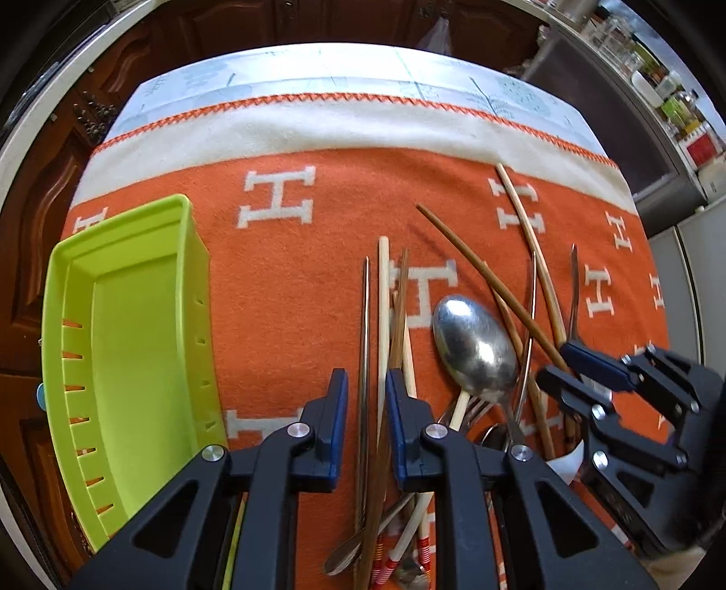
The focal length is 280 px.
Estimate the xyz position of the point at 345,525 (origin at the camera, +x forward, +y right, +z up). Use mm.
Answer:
(126, -10, -126)

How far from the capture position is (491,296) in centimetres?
16.4

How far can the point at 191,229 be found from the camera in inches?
4.38

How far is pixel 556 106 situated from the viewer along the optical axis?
25.8 cm

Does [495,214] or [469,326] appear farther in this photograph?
[495,214]

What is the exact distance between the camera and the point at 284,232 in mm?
156

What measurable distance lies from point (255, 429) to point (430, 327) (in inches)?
4.42

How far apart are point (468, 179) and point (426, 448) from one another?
183 millimetres

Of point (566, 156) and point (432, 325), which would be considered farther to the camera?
point (566, 156)

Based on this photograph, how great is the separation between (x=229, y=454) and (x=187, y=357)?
48 mm

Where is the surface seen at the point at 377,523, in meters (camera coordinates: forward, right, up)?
(0.119, 0.009, -0.118)

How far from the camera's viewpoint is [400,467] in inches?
2.66

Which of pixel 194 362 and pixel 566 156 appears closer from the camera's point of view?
pixel 194 362

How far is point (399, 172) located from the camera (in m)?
0.17

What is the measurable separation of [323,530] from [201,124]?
0.31m

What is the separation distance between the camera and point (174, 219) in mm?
116

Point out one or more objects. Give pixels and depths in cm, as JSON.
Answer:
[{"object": "orange cloth", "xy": [290, 281], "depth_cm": 15.1}, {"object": "steel spoon", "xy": [473, 346], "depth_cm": 14.1}, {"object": "fork", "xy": [473, 405], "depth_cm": 14.4}, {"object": "metal chopstick", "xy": [364, 336], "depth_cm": 14.9}, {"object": "lime green tray", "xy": [135, 344], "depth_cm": 13.0}]

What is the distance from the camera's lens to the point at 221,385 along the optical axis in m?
0.14
